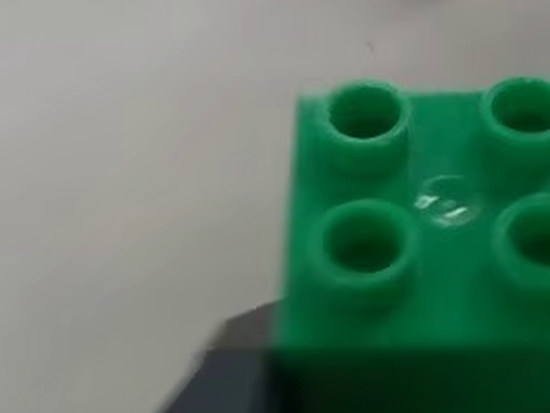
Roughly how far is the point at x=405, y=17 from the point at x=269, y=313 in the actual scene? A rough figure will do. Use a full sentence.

Taking depth into account, the point at x=405, y=17 and the point at x=269, y=313 are 3 in apart.

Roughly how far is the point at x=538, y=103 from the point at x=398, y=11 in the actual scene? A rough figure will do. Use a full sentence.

Taking depth into account, the point at x=538, y=103 and the point at x=398, y=11 are 3 in apart.

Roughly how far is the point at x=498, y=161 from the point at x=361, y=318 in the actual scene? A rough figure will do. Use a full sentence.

Taking depth into account, the point at x=498, y=161 and the point at x=361, y=318 are 1 in apart.

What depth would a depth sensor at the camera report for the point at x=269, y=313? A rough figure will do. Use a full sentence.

The z-distance from the camera to the point at x=269, y=313 is 4 in.

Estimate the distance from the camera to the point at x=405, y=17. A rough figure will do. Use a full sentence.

The point at x=405, y=17 sits 6 in from the camera.

